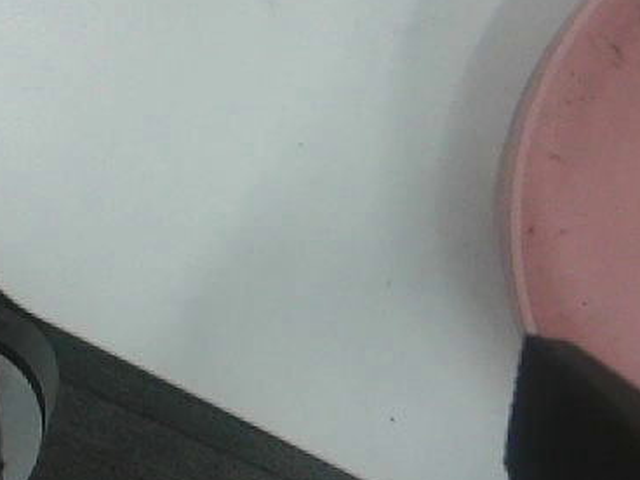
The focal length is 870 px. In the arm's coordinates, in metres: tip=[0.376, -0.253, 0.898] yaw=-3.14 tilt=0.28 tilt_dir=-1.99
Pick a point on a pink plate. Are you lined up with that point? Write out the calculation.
Pink plate: at (637, 160)
Spot straight below the gripper: (185, 229)
Offset right in the picture ≈ 0.140 m
Offset up in the picture ≈ 0.022 m
Picture right, in the arm's axes = (cos(yaw), sin(yaw)) = (cos(-3.14), sin(-3.14)) = (-1.000, -0.002)
Picture up, in the arm's axes = (-sin(yaw), cos(yaw)) = (0.002, -1.000)
Move = offset right * picture right + offset up * picture up = 0.140 * (-1.000, -0.002) + 0.022 * (0.002, -1.000) = (-0.140, -0.022) m
New position = tip + move = (0.376, -0.253) + (-0.140, -0.022) = (0.236, -0.275) m
Length of the move = sqrt((-0.140)^2 + (-0.022)^2) = 0.142 m
Lined up (within 0.02 m)? 0.142 >= 0.02, so no
